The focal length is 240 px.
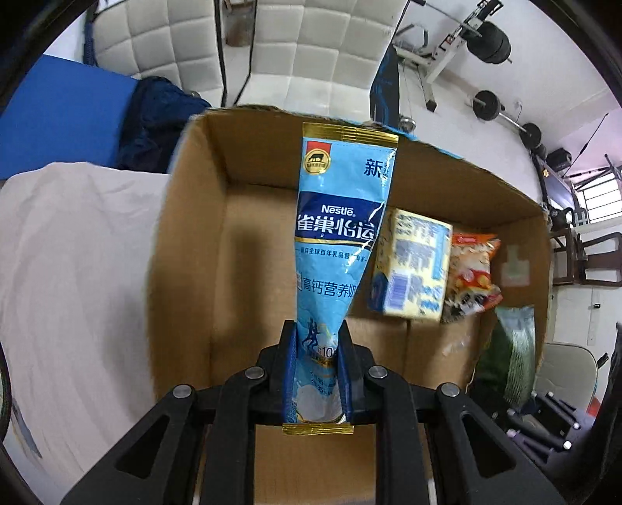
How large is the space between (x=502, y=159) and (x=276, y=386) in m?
2.192

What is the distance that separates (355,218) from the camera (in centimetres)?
8.9

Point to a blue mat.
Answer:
(58, 121)

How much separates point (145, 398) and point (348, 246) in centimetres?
31.7

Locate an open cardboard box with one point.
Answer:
(187,241)

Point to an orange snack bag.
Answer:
(472, 272)

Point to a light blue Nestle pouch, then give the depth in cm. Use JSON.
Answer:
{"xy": [338, 233], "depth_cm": 9.0}

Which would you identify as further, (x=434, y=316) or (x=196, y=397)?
(x=434, y=316)

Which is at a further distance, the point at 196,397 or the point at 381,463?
the point at 196,397

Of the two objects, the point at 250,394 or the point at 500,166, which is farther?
the point at 500,166

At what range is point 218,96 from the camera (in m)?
0.587

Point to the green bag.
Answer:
(513,350)

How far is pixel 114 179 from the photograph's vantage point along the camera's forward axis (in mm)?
231

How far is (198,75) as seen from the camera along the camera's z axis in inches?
20.62

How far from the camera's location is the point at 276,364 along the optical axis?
80 mm

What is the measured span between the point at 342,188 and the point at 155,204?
0.263 m

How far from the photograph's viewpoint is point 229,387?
0.065 metres

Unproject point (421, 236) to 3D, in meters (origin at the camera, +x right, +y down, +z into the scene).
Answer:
(0.090, -0.023, 0.184)

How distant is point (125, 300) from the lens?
22.5cm

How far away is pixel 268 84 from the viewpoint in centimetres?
61.5

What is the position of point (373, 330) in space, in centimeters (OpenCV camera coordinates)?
(6.0, 6.5, 22.1)

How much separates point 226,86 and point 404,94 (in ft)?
3.973
